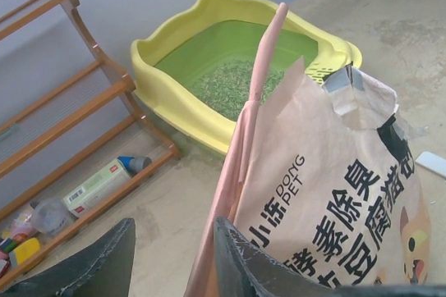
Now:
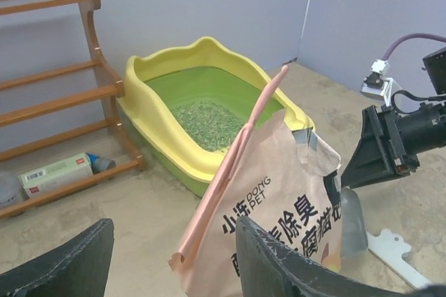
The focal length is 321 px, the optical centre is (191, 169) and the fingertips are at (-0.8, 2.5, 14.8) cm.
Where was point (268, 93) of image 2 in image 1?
[266, 50]
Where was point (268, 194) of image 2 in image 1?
[306, 177]
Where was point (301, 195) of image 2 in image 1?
[352, 162]
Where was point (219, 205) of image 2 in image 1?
[238, 218]
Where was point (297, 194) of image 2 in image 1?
[346, 162]
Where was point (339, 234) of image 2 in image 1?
[417, 190]
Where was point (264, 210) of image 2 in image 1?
[305, 199]
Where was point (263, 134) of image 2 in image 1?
[278, 104]
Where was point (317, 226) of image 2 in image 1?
[382, 195]
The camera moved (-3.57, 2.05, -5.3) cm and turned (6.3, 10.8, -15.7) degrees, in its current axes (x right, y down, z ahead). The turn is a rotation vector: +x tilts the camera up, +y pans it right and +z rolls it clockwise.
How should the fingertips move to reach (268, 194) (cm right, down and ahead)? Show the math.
Same point in image 1: (306, 177)
Lens distortion: small
With the camera's turn undone = (306, 177) rotated by (-6.3, -10.8, 15.7) degrees = (232, 233)
Parallax in y = 233 − 194 = 39 px
Pixels from centre = 233 − 169 = 64 px
Depth = (focal length × move down − pixels from centre × move ahead) / parallax = (321 × 2.05 − 64 × (-5.3)) / 39 = (658.05 − (-339.2)) / 39 = 997.25 / 39 = 25.6 cm
Right of the camera = (x − centre x) × depth / focal length = (268 − 191) × 25.6 / 321 = 6.1 cm
Down from the camera = (y − centre y) × depth / focal length = (194 − 169) × 25.6 / 321 = 2.0 cm
From the fingertips = (right, down, depth) − fingertips = (6.1, 2.0, 25.6) − (-0.8, 2.5, 14.8) = (6.9, -0.5, 10.8) cm
Between the fingers? no
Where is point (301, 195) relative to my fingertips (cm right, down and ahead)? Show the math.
Same point in image 1: (352, 162)
Lens distortion: small
With the camera's turn undone = (352, 162) rotated by (-6.3, -10.8, 15.7) degrees = (275, 230)
Parallax in y = 230 − 195 = 35 px
Pixels from centre = 230 − 169 = 61 px
Depth = (focal length × move down − pixels from centre × move ahead) / parallax = (321 × 2.05 − 61 × (-5.3)) / 35 = (658.05 − (-323.3)) / 35 = 981.35 / 35 = 28.0 cm
Right of the camera = (x − centre x) × depth / focal length = (301 − 191) × 28.0 / 321 = 9.6 cm
Down from the camera = (y − centre y) × depth / focal length = (195 − 169) × 28.0 / 321 = 2.3 cm
From the fingertips = (right, down, depth) − fingertips = (9.6, 2.3, 28.0) − (-0.8, 2.5, 14.8) = (10.4, -0.2, 13.2) cm
Between the fingers? no
